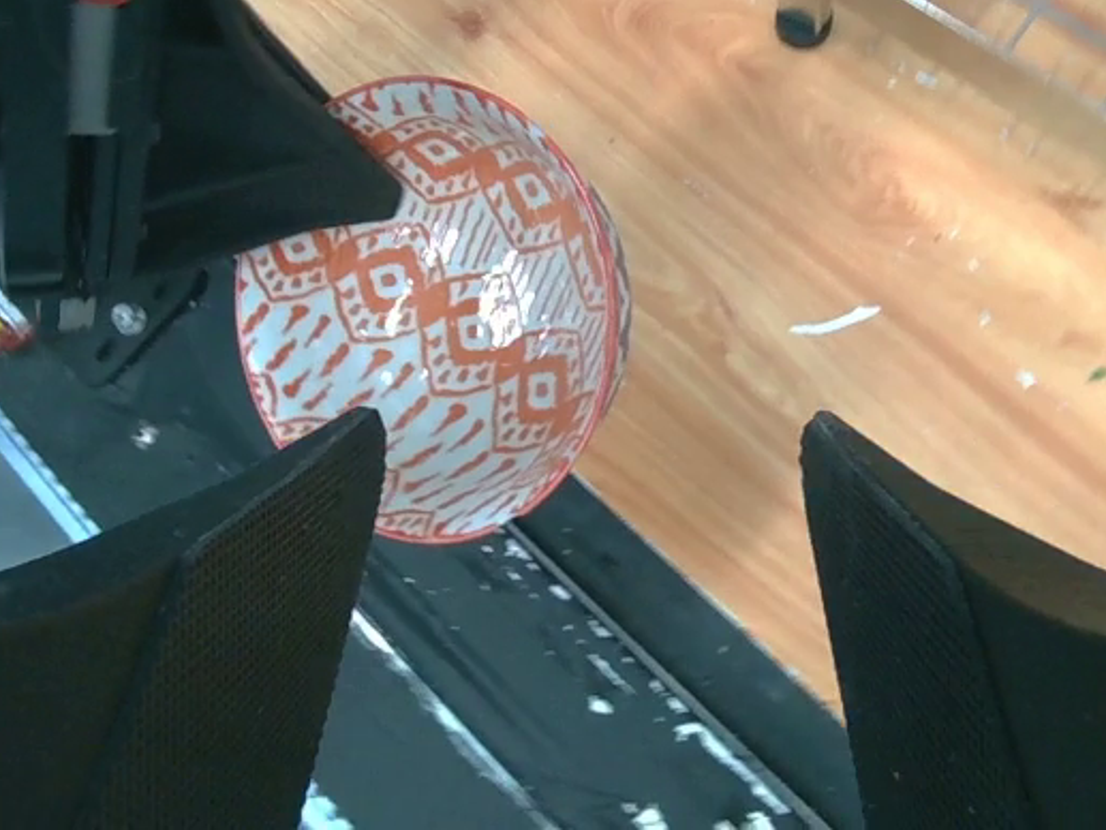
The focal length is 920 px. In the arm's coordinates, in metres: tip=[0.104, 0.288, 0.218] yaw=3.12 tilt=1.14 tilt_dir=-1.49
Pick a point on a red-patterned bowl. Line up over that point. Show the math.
Red-patterned bowl: pixel (443, 315)
Where the gripper would land: (722, 505)
Error right in the image ≈ -0.070 m
Error up in the image ≈ 0.049 m
Image right, in the arm's axes = (cos(yaw), sin(yaw)) = (cos(3.12), sin(3.12)) = (-1.000, 0.022)
Image up, in the arm's axes = (-sin(yaw), cos(yaw)) = (-0.022, -1.000)
Move = error right × image right + error up × image up = -0.070 × (-1.000, 0.022) + 0.049 × (-0.022, -1.000) = (0.069, -0.051) m
Target = tip + move = (0.104, 0.288) + (0.069, -0.051) = (0.173, 0.237) m
Length of the move = √(0.069² + (-0.051)²) = 0.086 m
Lined up already (within 0.02 m)? 0.086 ≥ 0.02, so no
